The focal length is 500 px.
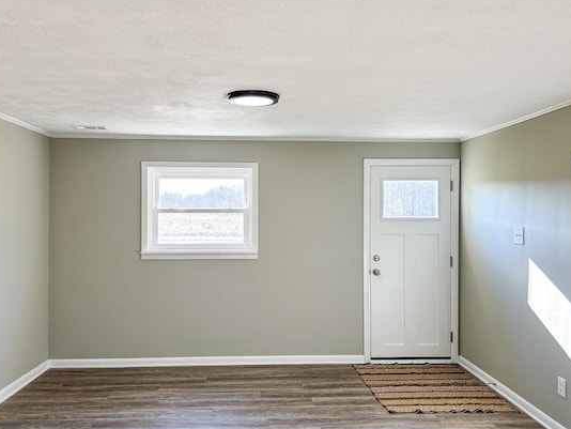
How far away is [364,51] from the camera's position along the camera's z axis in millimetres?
2251

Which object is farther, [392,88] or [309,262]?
[309,262]

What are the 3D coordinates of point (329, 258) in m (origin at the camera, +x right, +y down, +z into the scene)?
(0.45, 0.45, 5.03)

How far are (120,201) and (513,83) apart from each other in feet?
11.8

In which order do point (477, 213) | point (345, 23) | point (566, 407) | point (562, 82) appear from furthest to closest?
point (477, 213), point (566, 407), point (562, 82), point (345, 23)

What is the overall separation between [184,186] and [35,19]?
10.4 feet

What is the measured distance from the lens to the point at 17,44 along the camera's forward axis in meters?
2.14

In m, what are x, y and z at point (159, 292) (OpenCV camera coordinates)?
(-1.24, 0.77, 4.88)

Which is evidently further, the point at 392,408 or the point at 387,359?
the point at 387,359

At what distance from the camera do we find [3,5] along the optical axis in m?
1.73

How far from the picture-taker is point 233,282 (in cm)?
495

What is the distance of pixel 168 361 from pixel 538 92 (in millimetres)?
3946

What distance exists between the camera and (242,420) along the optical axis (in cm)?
359

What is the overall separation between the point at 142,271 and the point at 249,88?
265 cm

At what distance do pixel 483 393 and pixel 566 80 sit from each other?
2651 mm

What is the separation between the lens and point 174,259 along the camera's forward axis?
4.89 metres

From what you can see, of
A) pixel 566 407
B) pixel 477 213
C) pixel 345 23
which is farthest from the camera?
pixel 477 213

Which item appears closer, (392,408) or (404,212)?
(392,408)

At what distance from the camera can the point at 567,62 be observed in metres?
2.43

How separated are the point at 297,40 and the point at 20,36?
1.15 m

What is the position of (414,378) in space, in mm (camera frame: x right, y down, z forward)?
(1188, 1509, 4583)

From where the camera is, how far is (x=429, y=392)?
422cm

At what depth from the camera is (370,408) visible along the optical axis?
386 centimetres
